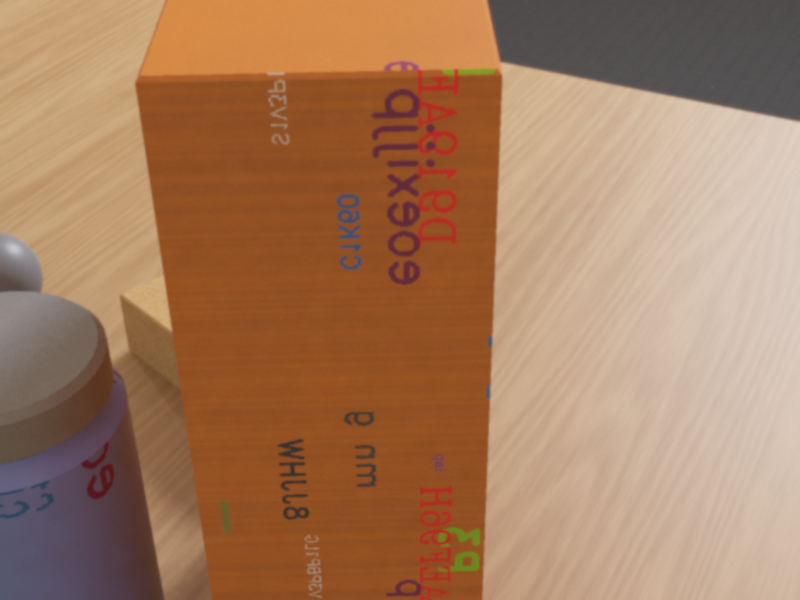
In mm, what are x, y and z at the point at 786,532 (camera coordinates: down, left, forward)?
(79, -132, 414)

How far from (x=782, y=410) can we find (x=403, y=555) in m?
0.268

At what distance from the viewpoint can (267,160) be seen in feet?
0.624

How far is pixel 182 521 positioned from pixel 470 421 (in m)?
0.225

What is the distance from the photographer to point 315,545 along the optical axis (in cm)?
24.0

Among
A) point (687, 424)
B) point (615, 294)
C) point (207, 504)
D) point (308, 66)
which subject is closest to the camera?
point (308, 66)

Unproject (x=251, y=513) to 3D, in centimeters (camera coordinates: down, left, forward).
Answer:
(4.1, 2.9, 23.4)

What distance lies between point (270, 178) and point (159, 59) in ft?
0.082

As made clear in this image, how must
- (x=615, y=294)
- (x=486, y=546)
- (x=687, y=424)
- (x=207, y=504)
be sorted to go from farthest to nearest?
(x=615, y=294), (x=687, y=424), (x=486, y=546), (x=207, y=504)

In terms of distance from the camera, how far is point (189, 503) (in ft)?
1.407

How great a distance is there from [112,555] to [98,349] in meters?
0.057

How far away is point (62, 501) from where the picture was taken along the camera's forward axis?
29.6 cm

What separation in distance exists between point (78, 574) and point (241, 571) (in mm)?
85

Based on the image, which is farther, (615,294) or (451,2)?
(615,294)

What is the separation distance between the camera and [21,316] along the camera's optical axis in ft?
1.021

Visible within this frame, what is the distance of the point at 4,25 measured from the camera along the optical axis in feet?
2.590

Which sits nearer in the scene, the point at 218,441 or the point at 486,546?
the point at 218,441

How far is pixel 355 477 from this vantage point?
0.753 ft

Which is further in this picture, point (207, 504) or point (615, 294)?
point (615, 294)

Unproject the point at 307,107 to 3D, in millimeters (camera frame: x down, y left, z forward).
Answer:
(-29, 14, 185)

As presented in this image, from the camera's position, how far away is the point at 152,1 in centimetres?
82.1

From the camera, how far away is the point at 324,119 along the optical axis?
0.611 feet

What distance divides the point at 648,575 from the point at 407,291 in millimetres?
229
